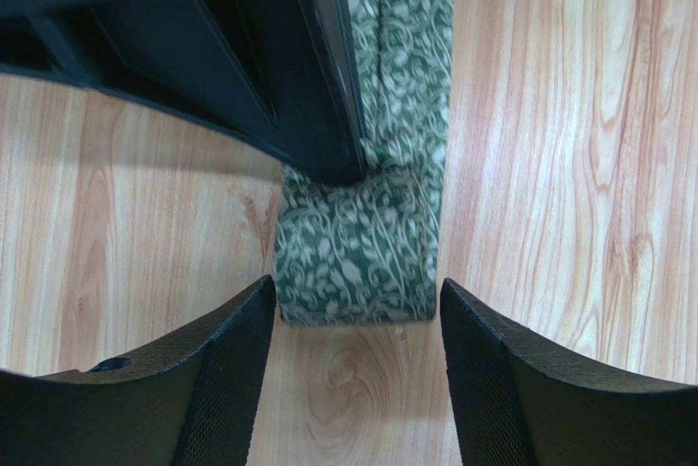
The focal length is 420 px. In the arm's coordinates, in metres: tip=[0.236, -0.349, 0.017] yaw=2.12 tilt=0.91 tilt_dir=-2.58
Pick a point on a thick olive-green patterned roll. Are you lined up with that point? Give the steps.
Thick olive-green patterned roll: pixel (357, 238)
Spot straight below the gripper: (356, 290)
Gap right in the picture ~ 0.001 m
Gap up in the picture ~ 0.018 m
Picture right, in the arm's axes = (cos(yaw), sin(yaw)) = (cos(2.12), sin(2.12)) = (-0.522, 0.853)
Picture up, in the arm's axes = (-sin(yaw), cos(yaw)) = (-0.853, -0.522)
Move = gap right * picture right + gap up * picture up = 0.001 * (-0.522, 0.853) + 0.018 * (-0.853, -0.522) = (-0.016, -0.009) m
Goal = tip + move = (0.236, -0.349) + (-0.016, -0.009) = (0.220, -0.358) m
Length of the move = sqrt((-0.016)**2 + (-0.009)**2) = 0.018 m
Lined up (within 0.02 m)? 0.018 < 0.02, so yes
